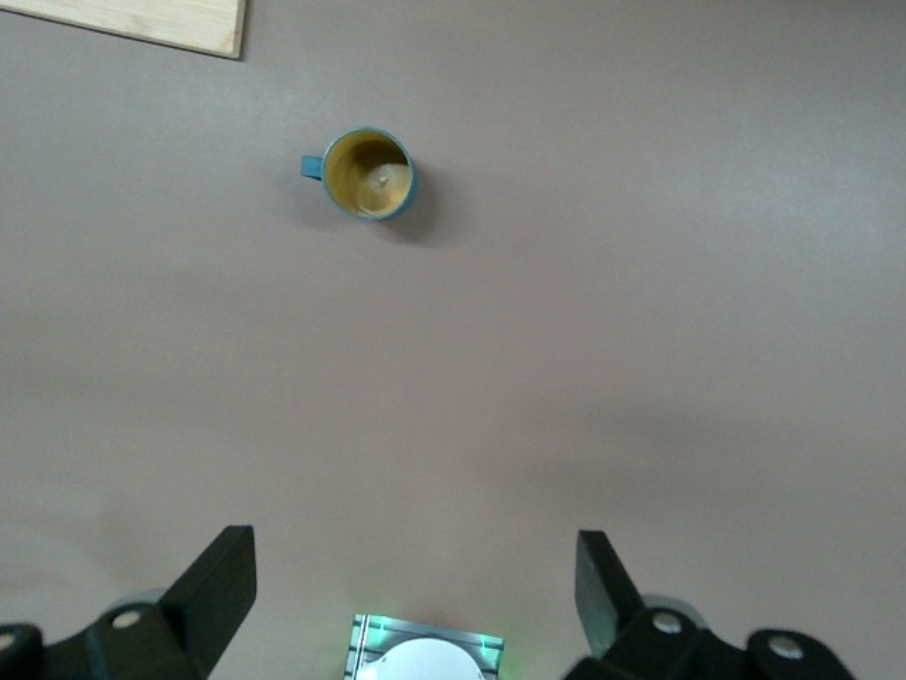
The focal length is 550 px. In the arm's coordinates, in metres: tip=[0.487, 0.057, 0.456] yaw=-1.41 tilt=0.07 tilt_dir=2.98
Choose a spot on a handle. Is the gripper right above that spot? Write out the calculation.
Handle: pixel (313, 163)
Spot straight below the gripper: (452, 319)
Offset right in the picture ≈ -0.124 m
Offset up in the picture ≈ 0.159 m
Picture right, in the arm's axes = (cos(yaw), sin(yaw)) = (cos(-1.41), sin(-1.41)) = (0.160, -0.987)
Picture up, in the arm's axes = (-sin(yaw), cos(yaw)) = (0.987, 0.160)
Move = offset right · picture right + offset up · picture up = -0.124 · (0.160, -0.987) + 0.159 · (0.987, 0.160) = (0.137, 0.148) m
Target = tip + move = (0.487, 0.057) + (0.137, 0.148) = (0.624, 0.205) m
Distance to move = √(0.137² + 0.148²) = 0.202 m
Lined up (within 0.02 m)? 0.202 ≥ 0.02, so no
